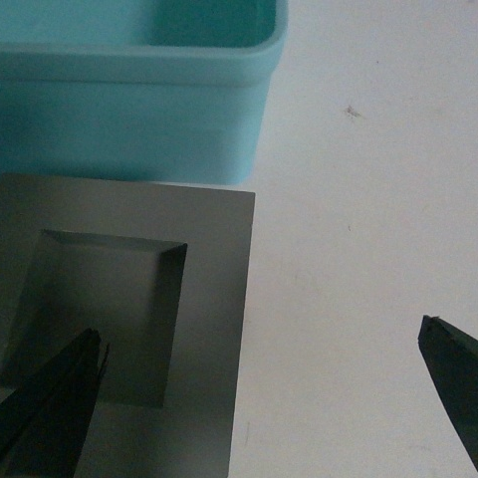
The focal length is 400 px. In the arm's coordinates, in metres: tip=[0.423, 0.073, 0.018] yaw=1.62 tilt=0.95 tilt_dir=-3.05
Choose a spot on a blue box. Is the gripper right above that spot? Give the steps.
Blue box: pixel (129, 90)
Spot straight below the gripper: (241, 345)
Error right in the picture: about -0.040 m
Error up in the picture: about 0.095 m
Picture right, in the arm's axes = (cos(yaw), sin(yaw)) = (cos(1.62), sin(1.62)) = (-0.049, 0.999)
Picture up, in the arm's axes = (-sin(yaw), cos(yaw)) = (-0.999, -0.049)
Move = error right * picture right + error up * picture up = -0.040 * (-0.049, 0.999) + 0.095 * (-0.999, -0.049) = (-0.093, -0.045) m
New position = tip + move = (0.423, 0.073) + (-0.093, -0.045) = (0.330, 0.028) m
Length of the move = sqrt((-0.093)^2 + (-0.045)^2) = 0.103 m
Lined up (within 0.02 m)? 0.103 >= 0.02, so no
